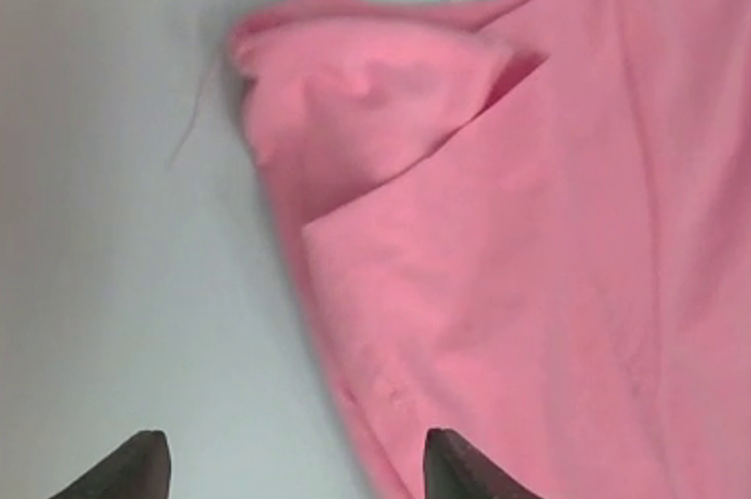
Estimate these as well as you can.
Input: Forward gap along the tool axis between gripper tips and the pink cloth at [540, 186]? [m]
Output: 0.159 m
Input: How far sideways must you move the gripper to be aligned with the pink cloth at [540, 186]? [m]
Output: Right 0.093 m
